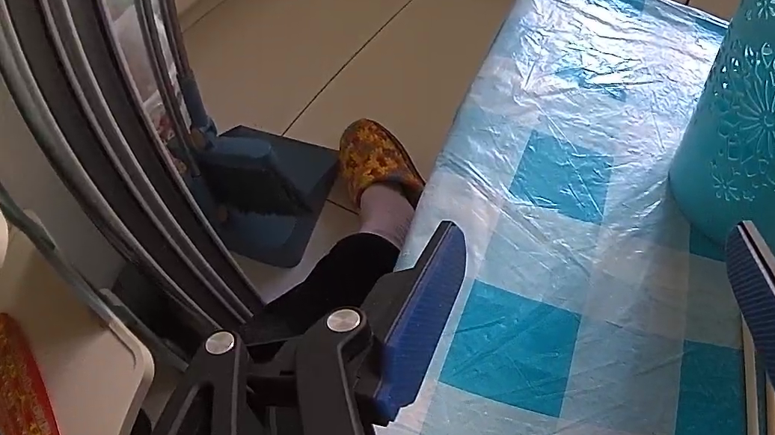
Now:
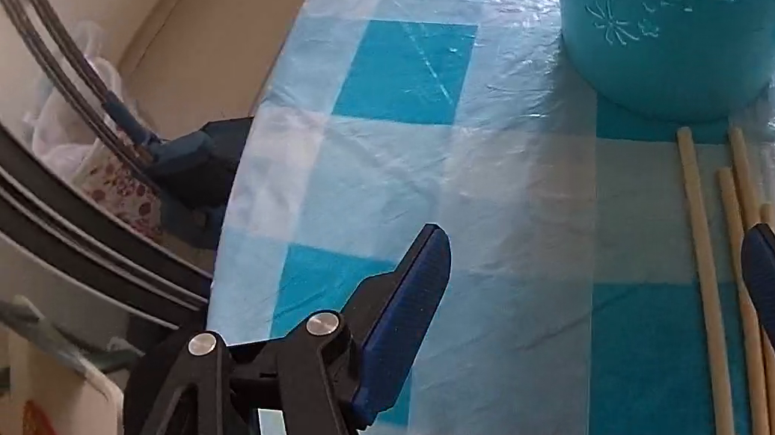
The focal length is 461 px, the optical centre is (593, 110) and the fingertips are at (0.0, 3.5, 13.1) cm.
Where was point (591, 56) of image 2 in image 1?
[698, 201]
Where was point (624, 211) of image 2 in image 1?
[703, 301]
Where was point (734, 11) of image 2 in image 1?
out of view
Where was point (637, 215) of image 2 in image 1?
[710, 305]
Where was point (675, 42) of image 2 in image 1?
[758, 205]
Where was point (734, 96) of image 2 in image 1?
out of view
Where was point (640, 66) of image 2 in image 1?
[731, 214]
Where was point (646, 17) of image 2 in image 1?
[750, 189]
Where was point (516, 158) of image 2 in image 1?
[640, 256]
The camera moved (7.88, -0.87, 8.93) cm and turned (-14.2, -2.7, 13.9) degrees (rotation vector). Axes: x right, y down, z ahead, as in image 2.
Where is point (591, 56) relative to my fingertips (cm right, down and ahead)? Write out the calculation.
In image 1: (698, 201)
Lens distortion: small
Without the rotation = (698, 201) rotated by (14.2, 2.7, -13.9) degrees = (725, 57)
Shift in x = 725 - 591 = 134 px
Pixels from centre = 725 - 593 = 132 px
Depth = (focal length · move right - pixels from centre · move ahead) / shift = (461 · 7.88 - 132 · 8.93) / 134 = (3632.68 - 1178.76) / 134 = 2453.92 / 134 = 18.3 cm
Right of the camera = (x - centre x) · depth / focal length = (591 - 593) · 18.3 / 461 = -0.1 cm
Down from the camera = (y - centre y) · depth / focal length = (56 - 110) · 18.3 / 461 = -2.1 cm
From the fingertips = (right, down, depth) - fingertips = (-0.1, -2.1, 18.3) - (0.0, 3.5, 13.1) = (-0.1, -5.6, 5.2) cm
Between the fingers? no
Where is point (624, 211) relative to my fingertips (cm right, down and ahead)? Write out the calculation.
In image 1: (703, 301)
Lens distortion: too large to triangulate
Estimated depth ≈ 16.1 cm
Right of the camera = (x - centre x) · depth / focal length = (624 - 593) · 16.1 / 461 = 1.1 cm
Down from the camera = (y - centre y) · depth / focal length = (211 - 110) · 16.1 / 461 = 3.5 cm
From the fingertips = (right, down, depth) - fingertips = (1.1, 3.5, 16.1) - (0.0, 3.5, 13.1) = (1.1, 0.0, 3.0) cm
Between the fingers? no
